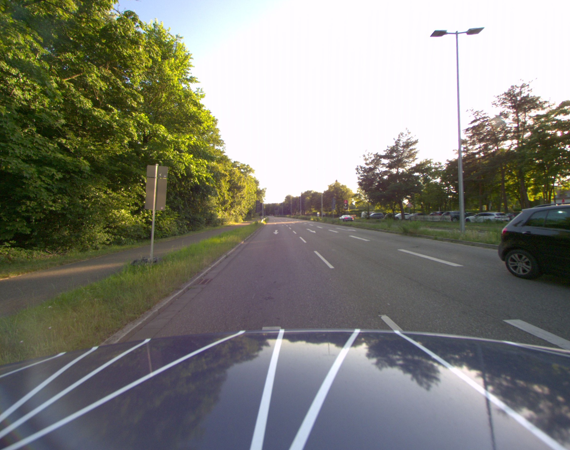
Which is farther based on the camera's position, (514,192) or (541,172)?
(514,192)

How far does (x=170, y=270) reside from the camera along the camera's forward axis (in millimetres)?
5748

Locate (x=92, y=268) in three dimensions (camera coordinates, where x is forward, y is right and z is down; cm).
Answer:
(695, -604, 134)

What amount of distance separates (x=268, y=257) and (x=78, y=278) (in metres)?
5.74

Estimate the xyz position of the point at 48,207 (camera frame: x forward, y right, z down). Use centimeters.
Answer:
(758, -818, -62)

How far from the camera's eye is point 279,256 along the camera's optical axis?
9.04 metres

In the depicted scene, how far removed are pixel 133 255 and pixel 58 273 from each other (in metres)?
2.75

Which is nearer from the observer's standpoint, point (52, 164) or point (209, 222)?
point (52, 164)

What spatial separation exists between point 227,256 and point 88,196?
614cm

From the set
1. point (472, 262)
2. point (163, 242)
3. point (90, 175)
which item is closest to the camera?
point (472, 262)

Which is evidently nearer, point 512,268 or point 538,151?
point 512,268

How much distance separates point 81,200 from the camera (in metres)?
9.69

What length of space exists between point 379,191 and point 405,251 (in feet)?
119

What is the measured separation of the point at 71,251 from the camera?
27.7 ft

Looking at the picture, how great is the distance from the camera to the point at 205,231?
21.5 meters

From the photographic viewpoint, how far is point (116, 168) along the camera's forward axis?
1011 centimetres

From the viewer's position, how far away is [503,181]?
3929 cm

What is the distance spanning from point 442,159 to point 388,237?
172 feet

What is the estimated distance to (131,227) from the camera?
11613 millimetres

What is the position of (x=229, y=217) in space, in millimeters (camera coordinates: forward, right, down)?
(37041, -9178, -1360)

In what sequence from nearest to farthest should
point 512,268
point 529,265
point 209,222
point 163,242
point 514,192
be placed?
point 529,265 < point 512,268 < point 163,242 < point 209,222 < point 514,192

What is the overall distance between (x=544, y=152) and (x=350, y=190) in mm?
50380

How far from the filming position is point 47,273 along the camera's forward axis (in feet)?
20.2
